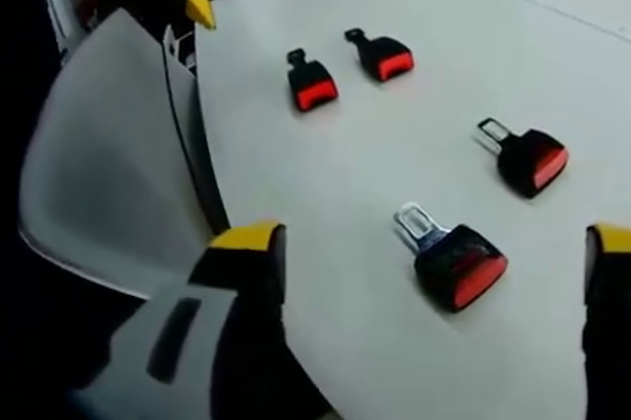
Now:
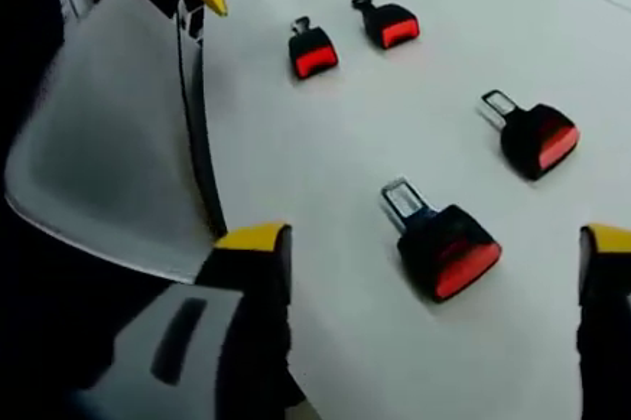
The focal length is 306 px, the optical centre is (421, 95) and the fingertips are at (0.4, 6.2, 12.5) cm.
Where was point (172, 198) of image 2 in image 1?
[181, 232]
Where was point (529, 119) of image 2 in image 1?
[522, 143]
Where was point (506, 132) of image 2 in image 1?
[502, 156]
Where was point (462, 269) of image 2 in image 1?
[474, 281]
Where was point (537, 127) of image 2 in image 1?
[531, 150]
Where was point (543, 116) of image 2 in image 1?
[535, 140]
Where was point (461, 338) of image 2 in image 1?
[475, 343]
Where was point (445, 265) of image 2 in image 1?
[458, 278]
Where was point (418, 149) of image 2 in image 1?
[419, 177]
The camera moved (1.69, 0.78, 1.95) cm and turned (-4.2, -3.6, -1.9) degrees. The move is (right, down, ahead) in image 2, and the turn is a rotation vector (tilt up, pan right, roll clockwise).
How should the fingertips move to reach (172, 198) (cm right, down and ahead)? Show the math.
Match in image 1: (181, 232)
Lens distortion: too large to triangulate
Depth by eye ≈ 18.3 cm
Right of the camera ≈ -21.1 cm
Down from the camera ≈ 8.8 cm
From the fingertips = (right, down, depth) - fingertips = (-21.1, 8.8, 18.3) - (0.4, 6.2, 12.5) = (-21.5, 2.6, 5.8) cm
Between the fingers? no
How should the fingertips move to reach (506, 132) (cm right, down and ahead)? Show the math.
Match in image 1: (502, 156)
Lens distortion: small
With the camera's turn undone = (502, 156) rotated by (4.2, 3.6, 1.9) degrees = (520, 137)
Parallax in x = 520 - 506 = 14 px
Pixels from centre = 520 - 421 = 99 px
Depth = (focal length * move right - pixels from centre * move ahead) / parallax = (306 * 1.69 - 99 * 1.95) / 14 = (517.14 - 193.05) / 14 = 324.09 / 14 = 23.1 cm
Right of the camera ≈ 6.6 cm
Down from the camera ≈ 2.9 cm
From the fingertips = (right, down, depth) - fingertips = (6.6, 2.9, 23.1) - (0.4, 6.2, 12.5) = (6.2, -3.3, 10.6) cm
Between the fingers? no
